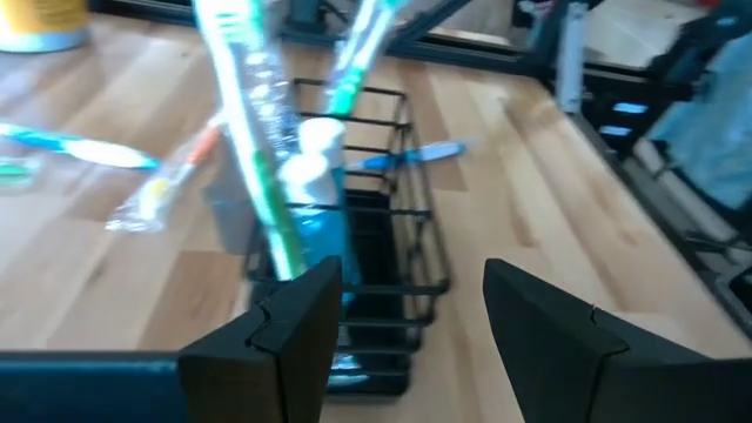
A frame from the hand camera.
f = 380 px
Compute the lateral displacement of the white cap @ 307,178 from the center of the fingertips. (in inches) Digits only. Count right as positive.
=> -1.6
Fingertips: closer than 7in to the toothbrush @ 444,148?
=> No
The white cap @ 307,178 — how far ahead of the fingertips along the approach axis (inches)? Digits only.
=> 2.5
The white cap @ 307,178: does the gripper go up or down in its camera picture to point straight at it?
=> up
